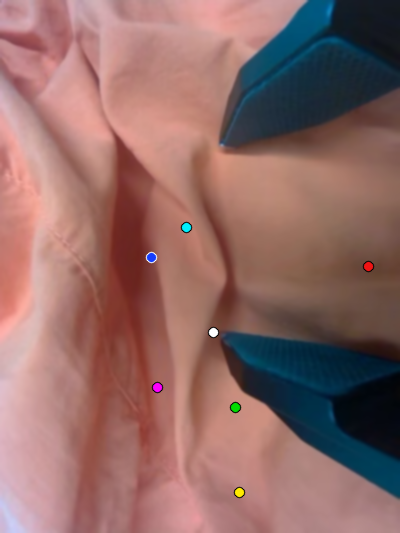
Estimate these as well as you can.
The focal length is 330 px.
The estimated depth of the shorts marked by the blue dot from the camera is 10 cm.
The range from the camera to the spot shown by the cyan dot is 10 cm.
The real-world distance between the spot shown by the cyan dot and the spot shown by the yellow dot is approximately 8 cm.
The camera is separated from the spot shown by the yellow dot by 9 cm.
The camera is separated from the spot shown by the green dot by 10 cm.
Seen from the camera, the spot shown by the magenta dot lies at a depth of 10 cm.
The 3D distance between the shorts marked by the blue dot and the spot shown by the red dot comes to 6 cm.
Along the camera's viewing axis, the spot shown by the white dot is 10 cm out.
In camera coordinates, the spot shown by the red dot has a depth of 9 cm.
